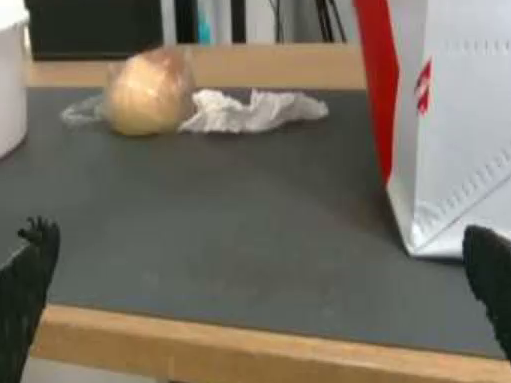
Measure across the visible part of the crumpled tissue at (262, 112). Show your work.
Actual size ~ 14.0 cm
Endpoints: (195, 111), (327, 114)
Size in the image = sqrt((327 - 195)**2 + (114 - 111)**2) = 132 px
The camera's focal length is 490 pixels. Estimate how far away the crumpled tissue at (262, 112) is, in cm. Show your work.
Distance = focal length * actual size / size in the image = 490 * 14.0 / 132 = 52.0 cm
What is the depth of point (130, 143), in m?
0.48
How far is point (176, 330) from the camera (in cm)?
26.7
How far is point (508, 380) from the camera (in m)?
0.22
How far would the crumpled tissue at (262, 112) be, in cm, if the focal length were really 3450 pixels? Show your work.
Distance = focal length * actual size / size in the image = 3450 * 14.0 / 132 = 365.9 cm
